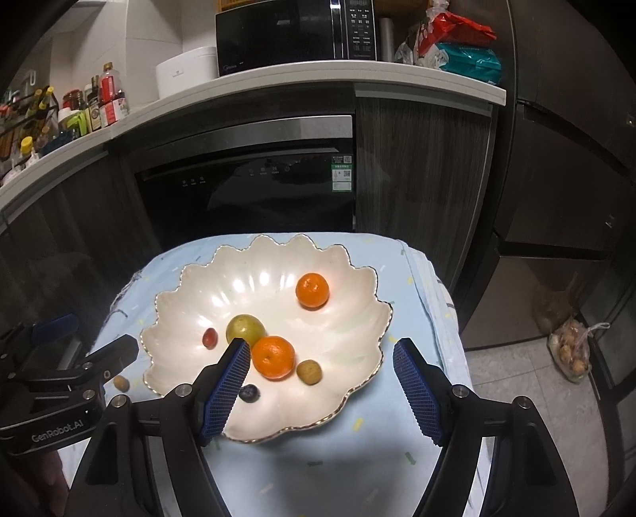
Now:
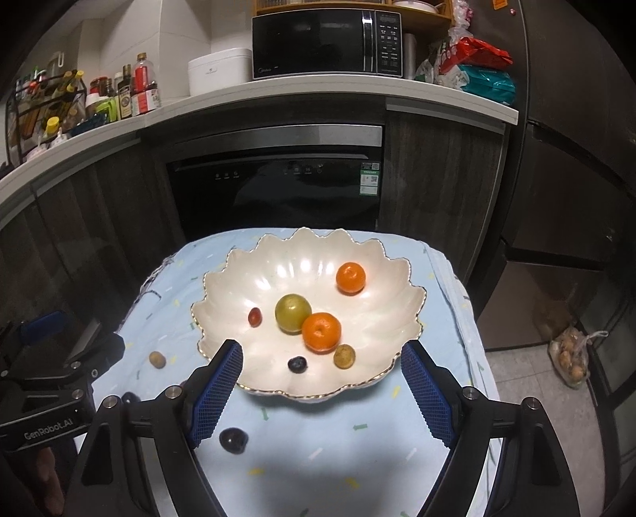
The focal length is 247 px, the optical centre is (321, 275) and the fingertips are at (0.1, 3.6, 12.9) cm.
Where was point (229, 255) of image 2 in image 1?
[183, 272]
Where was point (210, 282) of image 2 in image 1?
[161, 303]
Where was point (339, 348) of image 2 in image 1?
[302, 368]
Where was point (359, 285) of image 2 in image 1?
[320, 299]
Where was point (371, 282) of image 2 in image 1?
[335, 294]
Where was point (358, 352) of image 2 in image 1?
[324, 373]
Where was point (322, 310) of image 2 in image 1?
[276, 331]
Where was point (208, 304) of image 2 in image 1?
[159, 328]
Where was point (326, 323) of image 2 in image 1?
[275, 350]
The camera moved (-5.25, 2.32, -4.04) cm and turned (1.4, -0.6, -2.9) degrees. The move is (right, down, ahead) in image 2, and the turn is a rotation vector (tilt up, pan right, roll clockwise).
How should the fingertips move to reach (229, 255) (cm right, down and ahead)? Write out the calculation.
Match in image 1: (183, 272)
Lens distortion: too large to triangulate
Depth: about 34.8 cm
Right of the camera: about -13.6 cm
Down from the camera: about -3.0 cm
From the fingertips = (right, down, depth) - fingertips = (-13.6, -3.0, 34.8) - (0.1, 3.6, 12.9) = (-13.7, -6.6, 21.9) cm
Between the fingers? no
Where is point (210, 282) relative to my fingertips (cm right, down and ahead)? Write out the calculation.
Match in image 1: (161, 303)
Lens distortion: too large to triangulate
Depth: about 30.8 cm
Right of the camera: about -15.0 cm
Down from the camera: about 0.9 cm
From the fingertips = (right, down, depth) - fingertips = (-15.0, 0.9, 30.8) - (0.1, 3.6, 12.9) = (-15.1, -2.7, 17.9) cm
Between the fingers? no
